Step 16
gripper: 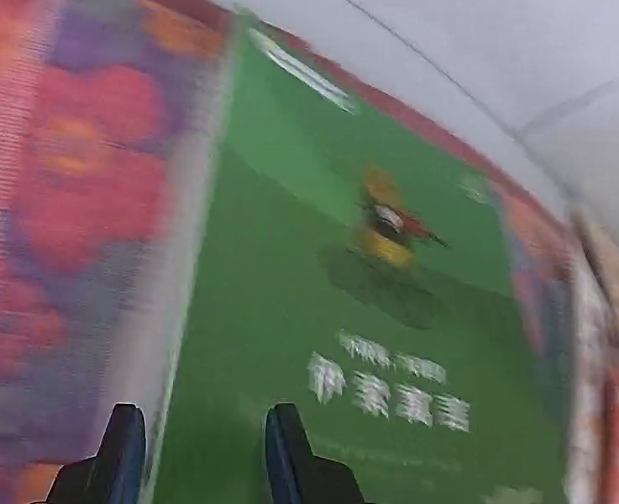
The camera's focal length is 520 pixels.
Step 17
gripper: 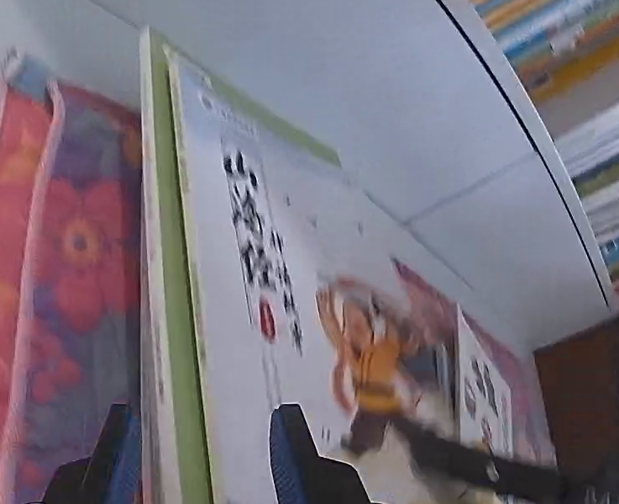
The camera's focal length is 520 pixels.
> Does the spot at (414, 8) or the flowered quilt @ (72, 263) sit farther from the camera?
The spot at (414, 8)
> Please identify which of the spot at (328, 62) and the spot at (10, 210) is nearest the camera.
The spot at (10, 210)
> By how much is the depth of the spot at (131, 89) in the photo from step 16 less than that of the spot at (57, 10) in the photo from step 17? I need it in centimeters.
10.1cm
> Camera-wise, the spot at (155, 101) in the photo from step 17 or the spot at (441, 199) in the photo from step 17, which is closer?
The spot at (155, 101) in the photo from step 17
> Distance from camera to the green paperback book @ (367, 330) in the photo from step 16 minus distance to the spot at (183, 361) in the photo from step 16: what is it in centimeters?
Approximately 4.5cm
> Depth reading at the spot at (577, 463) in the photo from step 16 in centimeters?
Approximately 28.9cm
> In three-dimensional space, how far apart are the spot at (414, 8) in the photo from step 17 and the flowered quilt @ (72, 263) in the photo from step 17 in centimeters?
Approximately 29.7cm
